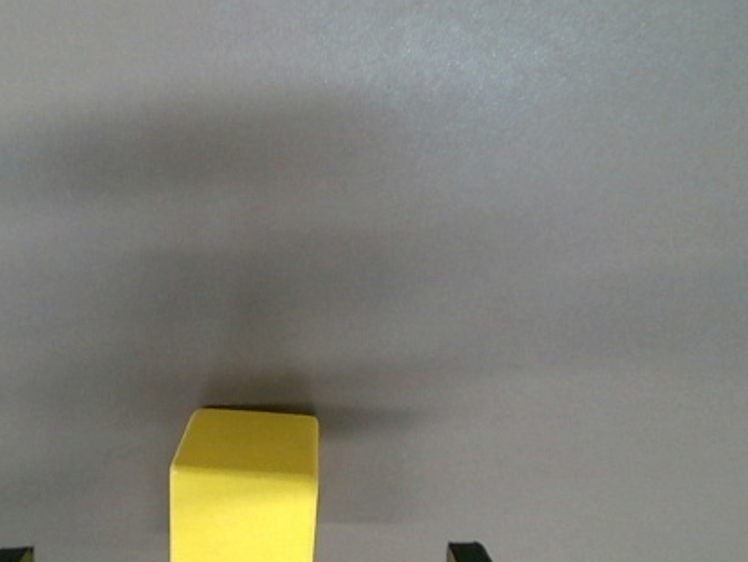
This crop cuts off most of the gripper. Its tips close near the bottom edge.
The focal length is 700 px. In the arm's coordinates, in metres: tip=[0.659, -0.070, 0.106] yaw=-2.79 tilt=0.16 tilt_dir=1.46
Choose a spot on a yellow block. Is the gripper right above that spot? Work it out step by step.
Yellow block: pixel (244, 467)
Spot straight below the gripper: (277, 383)
Gap right in the image ≈ -0.008 m
Gap up in the image ≈ -0.013 m
Image right, in the arm's axes = (cos(yaw), sin(yaw)) = (cos(-2.79), sin(-2.79)) = (-0.939, -0.344)
Image up, in the arm's axes = (-sin(yaw), cos(yaw)) = (0.344, -0.939)
Move = gap right × image right + gap up × image up = -0.008 × (-0.939, -0.344) + (-0.013) × (0.344, -0.939) = (0.003, 0.015) m
New position = tip + move = (0.659, -0.070) + (0.003, 0.015) = (0.662, -0.055) m
Distance to move = √(0.003² + 0.015²) = 0.015 m
Lined up (within 0.02 m)? 0.015 < 0.02, so yes
